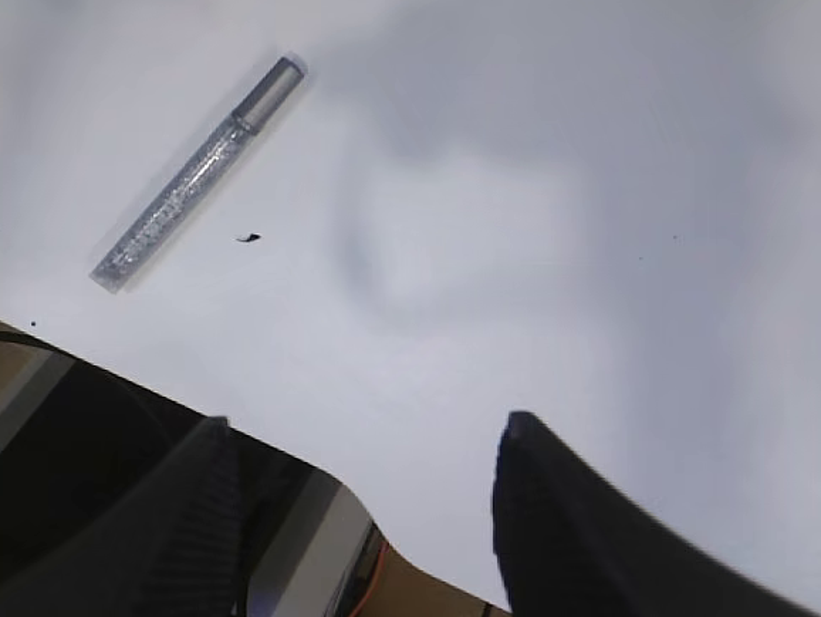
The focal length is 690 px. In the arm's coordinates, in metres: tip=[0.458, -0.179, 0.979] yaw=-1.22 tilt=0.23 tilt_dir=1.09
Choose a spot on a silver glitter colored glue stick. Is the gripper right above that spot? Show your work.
Silver glitter colored glue stick: at (247, 118)
Spot straight below the gripper: (421, 235)
Offset right in the image ≈ -0.072 m
Offset up in the image ≈ 0.050 m
Image right, in the arm's axes = (cos(yaw), sin(yaw)) = (cos(-1.22), sin(-1.22)) = (0.344, -0.939)
Image up, in the arm's axes = (-sin(yaw), cos(yaw)) = (0.939, 0.344)
Move = offset right * image right + offset up * image up = -0.072 * (0.344, -0.939) + 0.050 * (0.939, 0.344) = (0.022, 0.085) m
New position = tip + move = (0.458, -0.179) + (0.022, 0.085) = (0.480, -0.094) m
Distance to move = sqrt(0.022^2 + 0.085^2) = 0.088 m
Lined up (within 0.02 m)? 0.088 >= 0.02, so no
